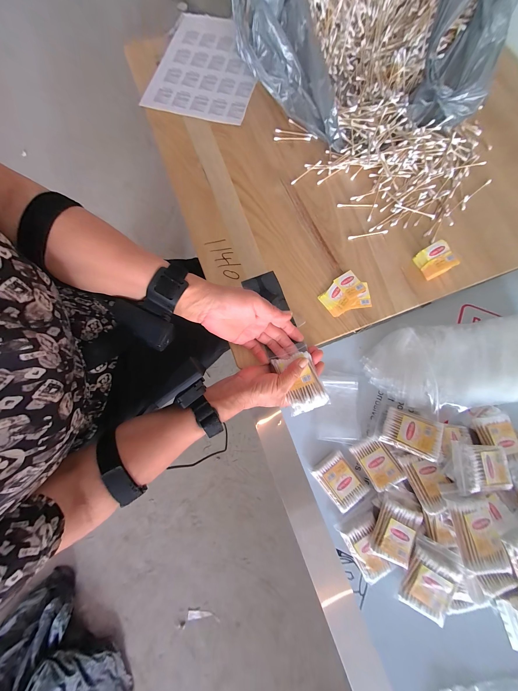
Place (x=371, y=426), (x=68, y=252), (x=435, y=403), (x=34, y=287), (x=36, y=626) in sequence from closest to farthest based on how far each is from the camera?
(x=34, y=287) < (x=68, y=252) < (x=435, y=403) < (x=371, y=426) < (x=36, y=626)

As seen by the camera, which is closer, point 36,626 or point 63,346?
point 63,346

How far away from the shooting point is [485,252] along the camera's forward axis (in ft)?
1.260

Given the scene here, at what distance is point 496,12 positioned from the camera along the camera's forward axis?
0.349 metres

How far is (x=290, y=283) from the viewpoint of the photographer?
381 mm

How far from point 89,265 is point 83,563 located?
1005 millimetres

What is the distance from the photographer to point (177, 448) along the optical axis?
10.77 inches

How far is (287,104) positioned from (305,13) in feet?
0.448

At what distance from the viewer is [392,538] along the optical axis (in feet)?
1.038

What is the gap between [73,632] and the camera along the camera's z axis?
663 mm

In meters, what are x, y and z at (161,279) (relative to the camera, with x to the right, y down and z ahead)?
(-0.109, -0.075, 0.253)

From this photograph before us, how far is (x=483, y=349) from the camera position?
33.6 centimetres

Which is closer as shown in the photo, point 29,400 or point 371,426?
point 29,400

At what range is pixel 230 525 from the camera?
770 millimetres

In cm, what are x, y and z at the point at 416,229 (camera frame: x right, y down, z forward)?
(27.4, -20.1, 39.1)

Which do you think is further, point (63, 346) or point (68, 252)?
point (68, 252)

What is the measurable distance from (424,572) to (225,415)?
0.343 m

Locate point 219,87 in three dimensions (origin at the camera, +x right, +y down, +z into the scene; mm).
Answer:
(-82, -535, 465)

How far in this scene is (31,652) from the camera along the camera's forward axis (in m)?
0.644

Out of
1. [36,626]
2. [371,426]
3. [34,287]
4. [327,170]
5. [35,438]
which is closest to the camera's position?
[35,438]

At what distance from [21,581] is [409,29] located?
88.7cm

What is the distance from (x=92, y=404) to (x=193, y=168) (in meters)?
0.451

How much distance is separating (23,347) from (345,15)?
75.4 cm
